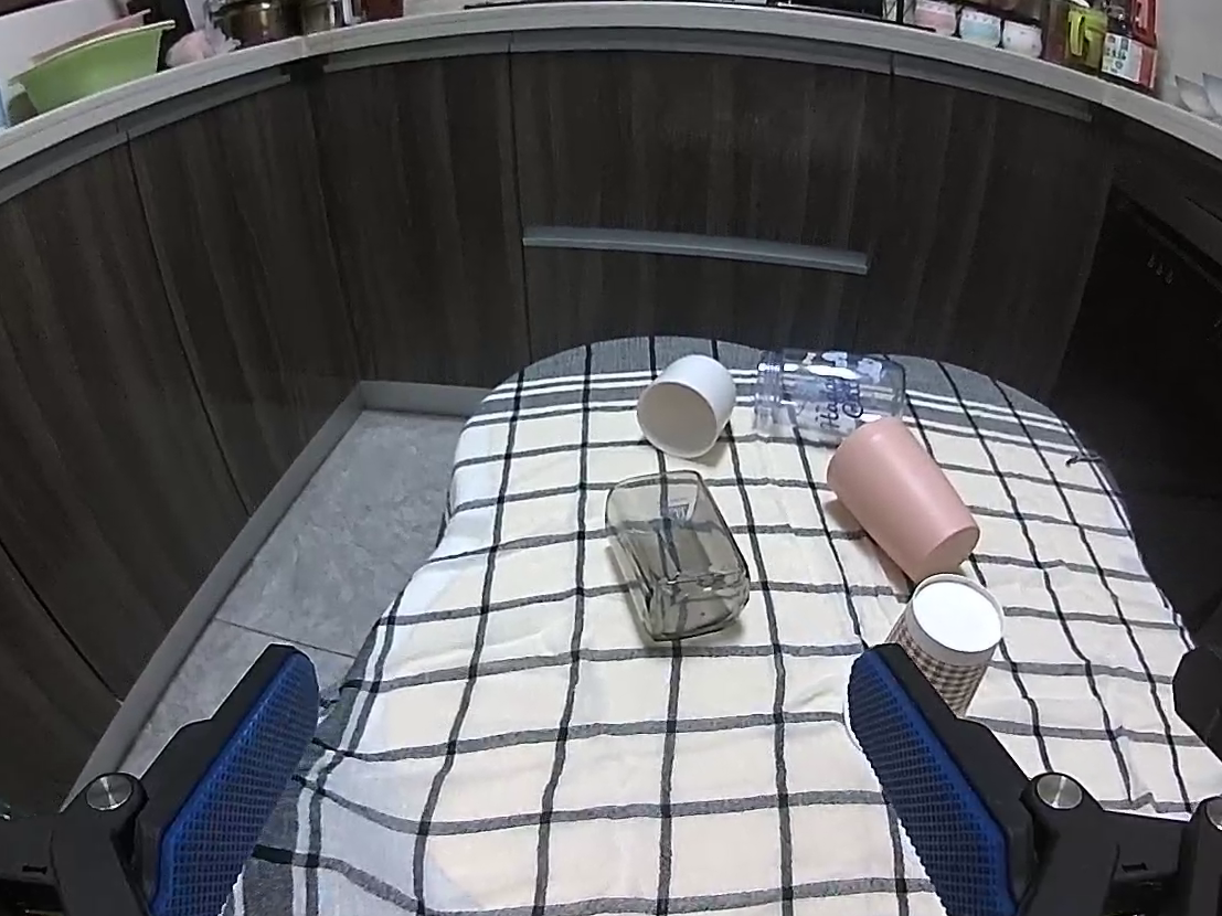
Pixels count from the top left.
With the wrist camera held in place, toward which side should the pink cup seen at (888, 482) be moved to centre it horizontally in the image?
left
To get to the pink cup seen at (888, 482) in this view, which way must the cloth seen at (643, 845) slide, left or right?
right
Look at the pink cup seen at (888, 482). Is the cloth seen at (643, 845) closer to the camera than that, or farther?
closer
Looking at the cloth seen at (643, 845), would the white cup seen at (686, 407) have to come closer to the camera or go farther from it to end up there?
closer
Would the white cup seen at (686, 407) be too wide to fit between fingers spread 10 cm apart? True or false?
false
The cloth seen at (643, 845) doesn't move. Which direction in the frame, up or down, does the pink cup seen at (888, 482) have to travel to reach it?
down
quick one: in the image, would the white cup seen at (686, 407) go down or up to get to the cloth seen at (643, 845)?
down
